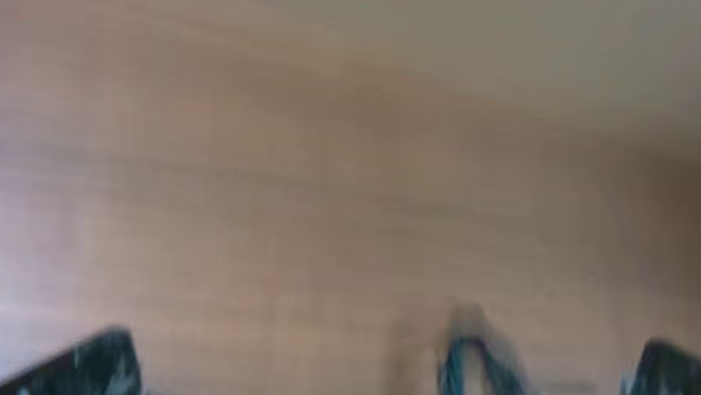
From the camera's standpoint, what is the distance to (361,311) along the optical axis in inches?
18.28

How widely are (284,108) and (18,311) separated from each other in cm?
29.3

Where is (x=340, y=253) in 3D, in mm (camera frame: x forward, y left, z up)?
(488, 8, -52)

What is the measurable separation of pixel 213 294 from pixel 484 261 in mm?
267

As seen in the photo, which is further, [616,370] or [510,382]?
[616,370]

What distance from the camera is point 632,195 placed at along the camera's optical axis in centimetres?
66.7

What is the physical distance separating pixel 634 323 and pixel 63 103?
611mm

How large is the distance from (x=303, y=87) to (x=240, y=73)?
2.70 inches

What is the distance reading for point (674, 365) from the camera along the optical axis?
0.081 m

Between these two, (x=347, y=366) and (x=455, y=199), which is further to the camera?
(x=455, y=199)

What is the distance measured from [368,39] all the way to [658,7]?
342 millimetres

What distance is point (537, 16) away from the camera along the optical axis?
0.588 m

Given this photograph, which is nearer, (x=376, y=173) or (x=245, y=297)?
(x=245, y=297)

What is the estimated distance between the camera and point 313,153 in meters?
0.539

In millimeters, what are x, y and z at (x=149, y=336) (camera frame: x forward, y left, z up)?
(404, 148, -102)

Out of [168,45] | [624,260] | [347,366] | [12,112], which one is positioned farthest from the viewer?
[624,260]

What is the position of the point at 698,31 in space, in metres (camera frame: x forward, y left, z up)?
(0.593, -0.425, 0.202)

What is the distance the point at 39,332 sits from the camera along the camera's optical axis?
38.4 centimetres

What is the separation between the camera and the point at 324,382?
42.3cm

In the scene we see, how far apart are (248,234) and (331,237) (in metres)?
0.075

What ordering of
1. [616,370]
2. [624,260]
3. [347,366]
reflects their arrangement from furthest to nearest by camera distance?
[624,260] → [616,370] → [347,366]

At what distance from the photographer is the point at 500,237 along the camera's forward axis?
1.828 ft

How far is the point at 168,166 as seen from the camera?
0.482 meters
